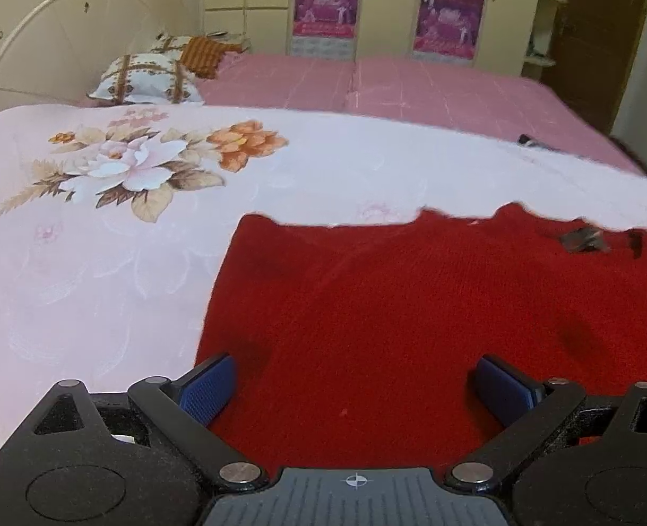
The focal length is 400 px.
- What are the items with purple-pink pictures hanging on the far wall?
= Wall calendars
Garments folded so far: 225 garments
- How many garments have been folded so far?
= 225 garments
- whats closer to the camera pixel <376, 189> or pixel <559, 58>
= pixel <376, 189>
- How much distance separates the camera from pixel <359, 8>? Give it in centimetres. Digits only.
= 193.8
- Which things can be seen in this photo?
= A red knitted garment, a white floral sheet, pillows, a pink-covered bed, wall calendars, a door and a black gripper are in view.
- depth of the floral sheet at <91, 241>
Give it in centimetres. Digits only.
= 19.8
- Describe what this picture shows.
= A gripper is held over a red knitted garment lying on a bedspread in a bedroom, with another bed covered in pink behind it.
